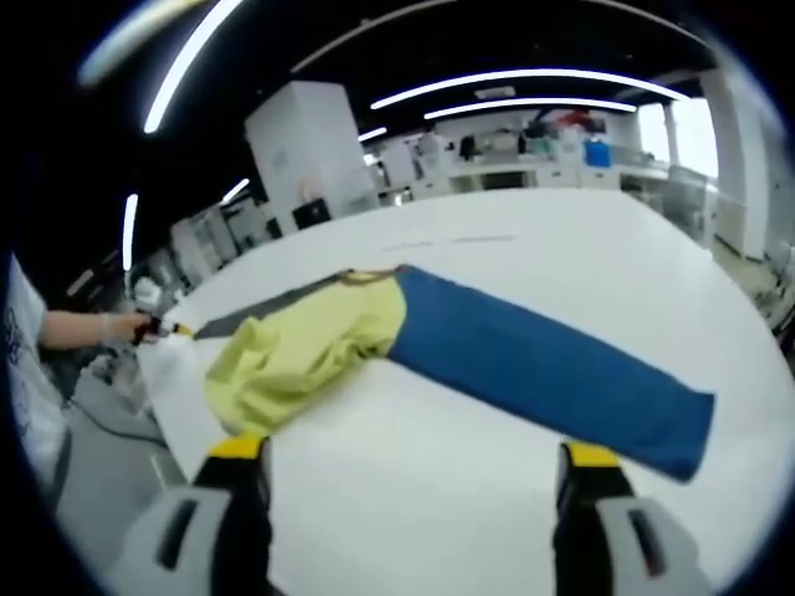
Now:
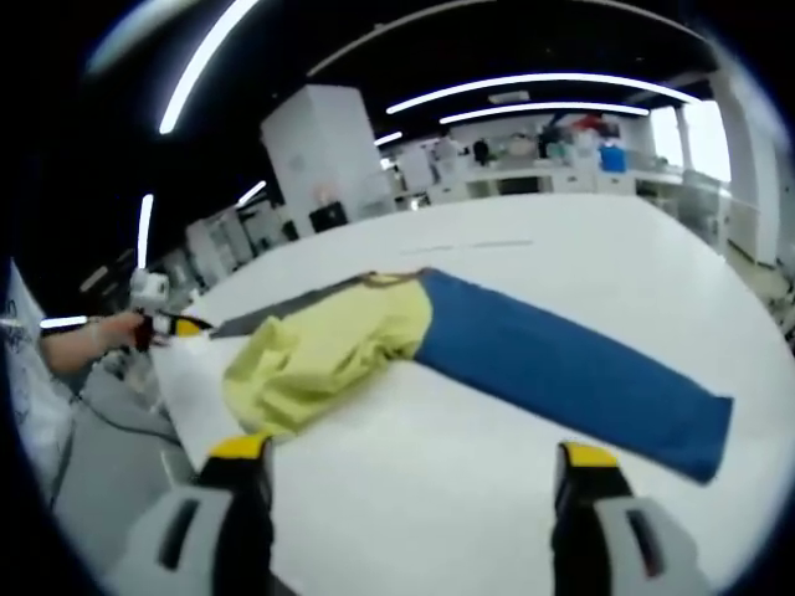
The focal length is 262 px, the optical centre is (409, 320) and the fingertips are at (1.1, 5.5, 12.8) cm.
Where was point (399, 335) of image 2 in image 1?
[372, 334]
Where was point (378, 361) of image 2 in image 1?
[351, 360]
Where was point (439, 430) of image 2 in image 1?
[410, 428]
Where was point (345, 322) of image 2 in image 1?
[322, 321]
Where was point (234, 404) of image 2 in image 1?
[215, 405]
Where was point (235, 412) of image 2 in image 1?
[217, 414]
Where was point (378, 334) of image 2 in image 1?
[352, 333]
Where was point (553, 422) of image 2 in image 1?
[528, 421]
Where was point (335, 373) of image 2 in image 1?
[309, 373]
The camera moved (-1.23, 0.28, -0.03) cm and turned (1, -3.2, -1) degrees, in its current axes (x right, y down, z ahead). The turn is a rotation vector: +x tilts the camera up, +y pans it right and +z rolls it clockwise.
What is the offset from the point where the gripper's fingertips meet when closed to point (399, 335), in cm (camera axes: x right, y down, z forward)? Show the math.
In image 1: (372, 334)
Lens distortion: small
Without the rotation = (372, 334) rotated by (-1, 3.2, 1) degrees = (387, 338)
Disparity in x = 387 - 399 = -12 px
Pixels from centre = 387 - 409 = -22 px
Depth = (focal length * move right - pixels from centre * move ahead) / disparity = (262 * (-1.23) - (-22) * (-0.03)) / (-12) = (-322.26 - 0.66) / (-12) = -322.92 / (-12) = 26.9 cm
Right of the camera = (x - centre x) * depth / focal length = (399 - 409) * 26.9 / 262 = -1.0 cm
Down from the camera = (y - centre y) * depth / focal length = (335 - 320) * 26.9 / 262 = 1.5 cm
From the fingertips = (right, down, depth) - fingertips = (-1.0, 1.5, 26.9) - (1.1, 5.5, 12.8) = (-2.1, -4.0, 14.1) cm
Between the fingers? no
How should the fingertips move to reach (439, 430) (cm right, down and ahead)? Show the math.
In image 1: (410, 428)
Lens distortion: too large to triangulate
Depth by eye: about 18.5 cm
Right of the camera: about 2.2 cm
Down from the camera: about 8.3 cm
From the fingertips = (right, down, depth) - fingertips = (2.2, 8.3, 18.5) - (1.1, 5.5, 12.8) = (1.1, 2.8, 5.7) cm
Between the fingers? no
